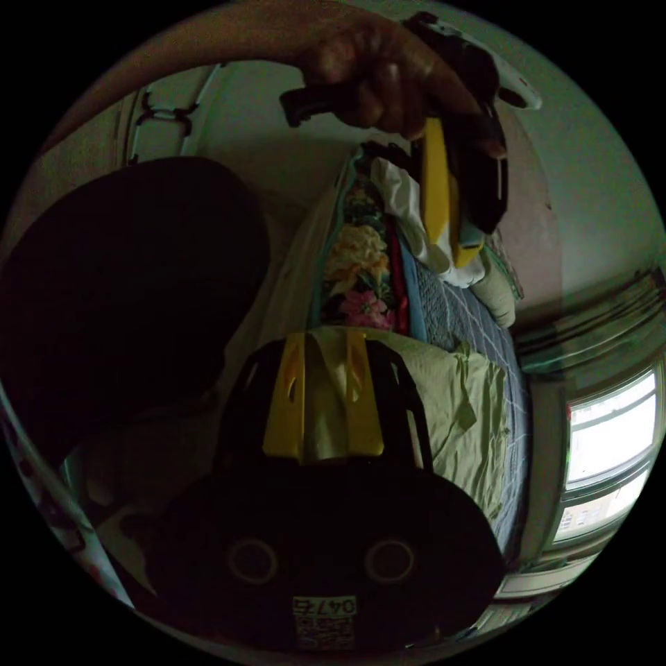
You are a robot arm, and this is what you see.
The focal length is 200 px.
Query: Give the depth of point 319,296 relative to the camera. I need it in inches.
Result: 11.8 in.
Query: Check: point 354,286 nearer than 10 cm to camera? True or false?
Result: False.
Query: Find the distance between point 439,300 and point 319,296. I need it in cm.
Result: 29.0 cm.
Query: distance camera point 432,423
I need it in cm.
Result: 25.0 cm.
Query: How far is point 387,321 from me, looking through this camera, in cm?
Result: 27.8 cm.
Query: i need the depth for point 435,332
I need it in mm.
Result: 340 mm.
